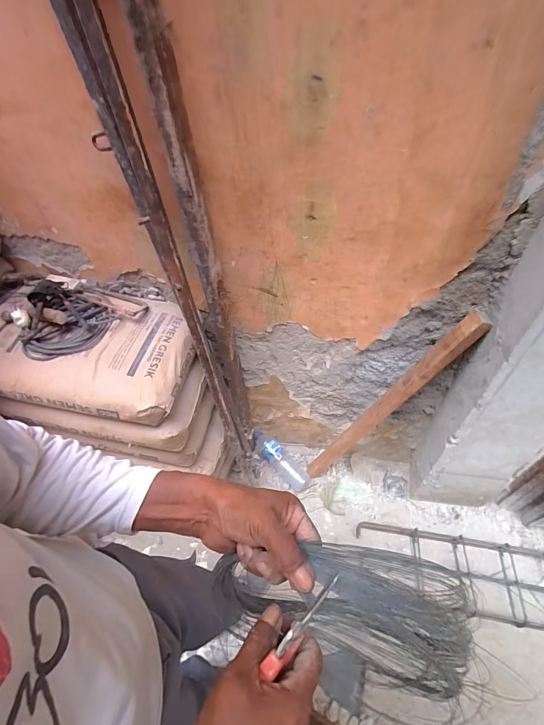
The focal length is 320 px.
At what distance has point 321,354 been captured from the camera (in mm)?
1051

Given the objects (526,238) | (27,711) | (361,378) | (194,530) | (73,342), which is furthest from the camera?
(361,378)

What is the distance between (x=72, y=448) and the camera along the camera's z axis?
14.67 inches

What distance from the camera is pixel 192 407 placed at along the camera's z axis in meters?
0.932

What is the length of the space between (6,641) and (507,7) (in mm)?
852

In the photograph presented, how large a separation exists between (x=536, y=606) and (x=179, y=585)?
3.983 ft

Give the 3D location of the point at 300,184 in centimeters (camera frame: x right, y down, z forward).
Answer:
(6.0, -37.4, 67.6)

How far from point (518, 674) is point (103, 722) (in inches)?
49.55

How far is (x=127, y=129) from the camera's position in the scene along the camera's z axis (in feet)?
1.923

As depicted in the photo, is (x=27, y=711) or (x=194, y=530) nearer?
(x=27, y=711)

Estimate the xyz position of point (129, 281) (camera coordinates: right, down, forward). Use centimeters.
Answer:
(-43.5, -24.9, 98.7)

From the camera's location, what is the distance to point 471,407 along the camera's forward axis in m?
0.845

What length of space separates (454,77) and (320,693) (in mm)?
1541

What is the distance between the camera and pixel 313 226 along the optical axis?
73.9 centimetres

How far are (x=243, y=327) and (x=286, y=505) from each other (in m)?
0.763

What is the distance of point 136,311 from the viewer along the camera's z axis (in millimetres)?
920

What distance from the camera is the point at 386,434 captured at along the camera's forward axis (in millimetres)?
1279

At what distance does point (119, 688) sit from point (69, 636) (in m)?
0.069

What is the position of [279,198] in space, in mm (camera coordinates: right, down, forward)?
(17, -360, 710)

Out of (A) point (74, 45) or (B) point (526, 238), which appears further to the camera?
(B) point (526, 238)

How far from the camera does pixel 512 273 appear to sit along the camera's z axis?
721 mm

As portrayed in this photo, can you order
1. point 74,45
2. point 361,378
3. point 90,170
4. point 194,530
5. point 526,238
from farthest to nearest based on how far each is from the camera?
point 361,378 > point 90,170 > point 526,238 > point 74,45 > point 194,530

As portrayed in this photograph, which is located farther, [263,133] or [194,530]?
[263,133]
